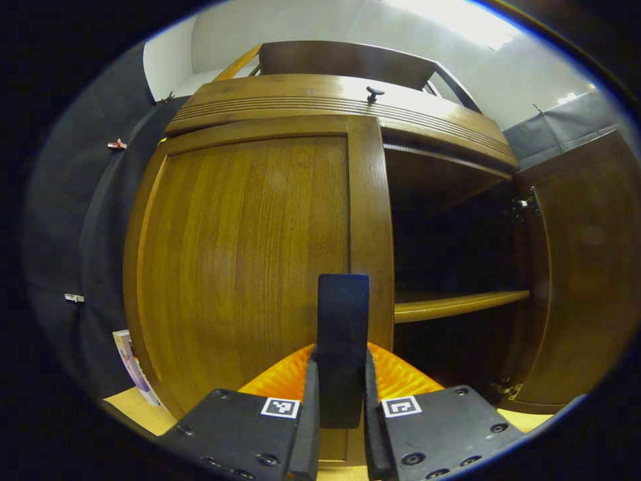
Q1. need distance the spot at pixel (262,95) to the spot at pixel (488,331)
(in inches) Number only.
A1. 23.5

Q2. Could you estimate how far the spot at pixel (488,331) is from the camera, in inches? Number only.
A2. 11.2

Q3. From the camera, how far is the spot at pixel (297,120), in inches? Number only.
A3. 7.7

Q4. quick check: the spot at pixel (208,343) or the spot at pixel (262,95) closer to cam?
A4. spot at pixel (208,343)

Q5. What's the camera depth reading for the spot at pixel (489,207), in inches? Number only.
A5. 12.8

